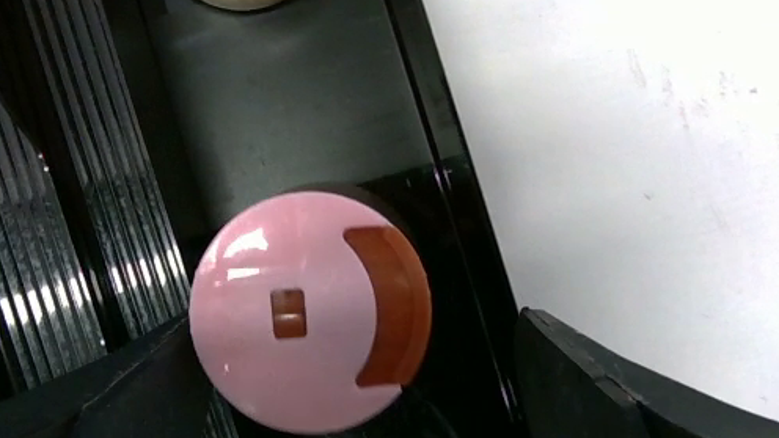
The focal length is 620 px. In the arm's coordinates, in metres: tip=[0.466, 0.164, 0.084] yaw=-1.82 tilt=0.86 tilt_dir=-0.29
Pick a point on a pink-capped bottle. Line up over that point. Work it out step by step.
Pink-capped bottle: at (307, 332)
Where the gripper would land: (363, 321)
Error right in the image ≈ -0.011 m
Error up in the image ≈ 0.002 m
Image right, in the arm's axes = (cos(yaw), sin(yaw)) = (cos(-1.82), sin(-1.82)) = (-0.247, -0.969)
Image up, in the arm's axes = (-sin(yaw), cos(yaw)) = (0.969, -0.247)
Move = error right × image right + error up × image up = -0.011 × (-0.247, -0.969) + 0.002 × (0.969, -0.247) = (0.005, 0.010) m
New position = tip + move = (0.466, 0.164) + (0.005, 0.010) = (0.471, 0.174) m
Length of the move = √(0.005² + 0.010²) = 0.011 m
Already lined up (within 0.02 m)? 0.011 < 0.02, so yes
